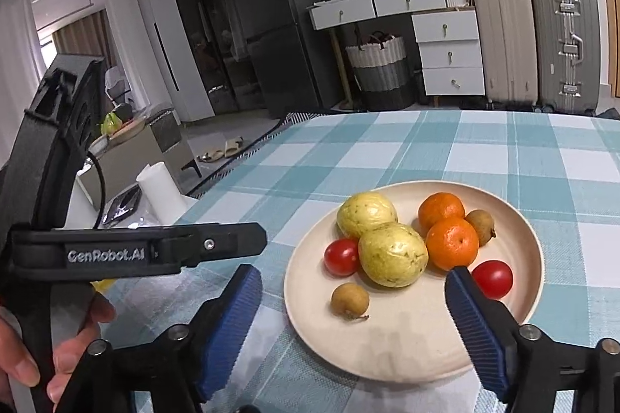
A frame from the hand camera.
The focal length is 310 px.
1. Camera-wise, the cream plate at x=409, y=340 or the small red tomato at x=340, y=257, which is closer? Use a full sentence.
Between the cream plate at x=409, y=340 and the small red tomato at x=340, y=257, the one that comes first in depth is the cream plate.
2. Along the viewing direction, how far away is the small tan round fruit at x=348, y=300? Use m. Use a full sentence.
From the viewpoint of this photo, the small tan round fruit at x=348, y=300 is 0.206 m away.
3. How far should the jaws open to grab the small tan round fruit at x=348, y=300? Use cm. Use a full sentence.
The real-world width of the small tan round fruit at x=348, y=300 is close to 2.8 cm.
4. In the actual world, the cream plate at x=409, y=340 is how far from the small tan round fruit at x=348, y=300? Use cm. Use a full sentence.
Measured in 3D, the distance from the cream plate at x=409, y=340 to the small tan round fruit at x=348, y=300 is 5.2 cm.
